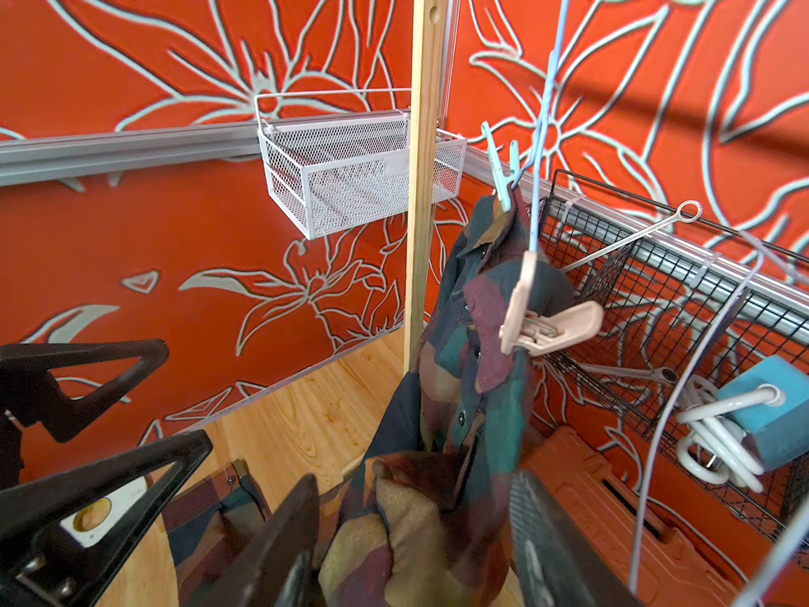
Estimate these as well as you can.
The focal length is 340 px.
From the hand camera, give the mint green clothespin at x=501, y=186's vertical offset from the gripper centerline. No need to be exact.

Nudge it 3 cm up.

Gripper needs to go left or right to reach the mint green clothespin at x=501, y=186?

Pretty sure it's right.

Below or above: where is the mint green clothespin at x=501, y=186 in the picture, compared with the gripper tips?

The mint green clothespin at x=501, y=186 appears above the gripper tips in the picture.

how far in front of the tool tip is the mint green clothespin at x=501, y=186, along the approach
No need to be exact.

26 cm forward.

